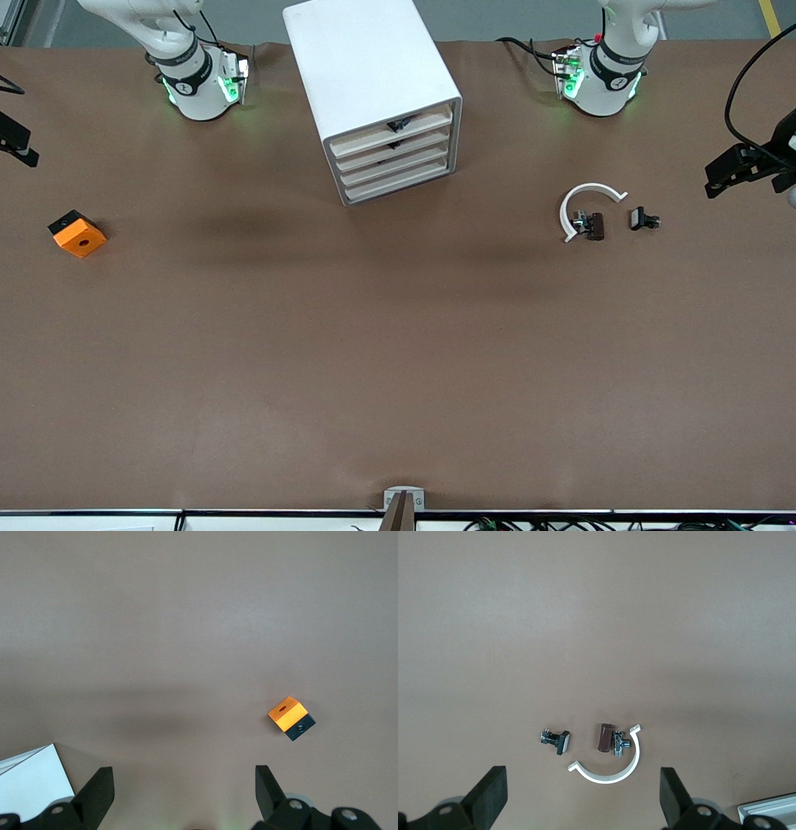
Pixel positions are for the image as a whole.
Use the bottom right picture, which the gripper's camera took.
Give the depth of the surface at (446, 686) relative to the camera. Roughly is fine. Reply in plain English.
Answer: In camera coordinates, the surface at (446, 686) has a depth of 616 mm.
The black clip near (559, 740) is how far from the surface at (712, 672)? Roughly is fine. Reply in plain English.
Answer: The vector from the surface at (712, 672) to the black clip near (559, 740) has a length of 383 mm.
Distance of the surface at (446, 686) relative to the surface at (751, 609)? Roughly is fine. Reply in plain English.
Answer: The distance from the surface at (751, 609) to the surface at (446, 686) is 711 mm.
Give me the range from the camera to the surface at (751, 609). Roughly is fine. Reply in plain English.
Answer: The camera depth at the surface at (751, 609) is 556 mm.
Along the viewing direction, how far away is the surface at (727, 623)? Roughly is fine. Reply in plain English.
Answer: Judging by eye, the surface at (727, 623) is 563 mm from the camera.
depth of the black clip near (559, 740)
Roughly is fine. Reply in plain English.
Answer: From the viewpoint of this photo, the black clip near (559, 740) is 604 mm away.
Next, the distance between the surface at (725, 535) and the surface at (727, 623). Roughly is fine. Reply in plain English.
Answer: distance from the surface at (725, 535) to the surface at (727, 623) is roughly 178 mm
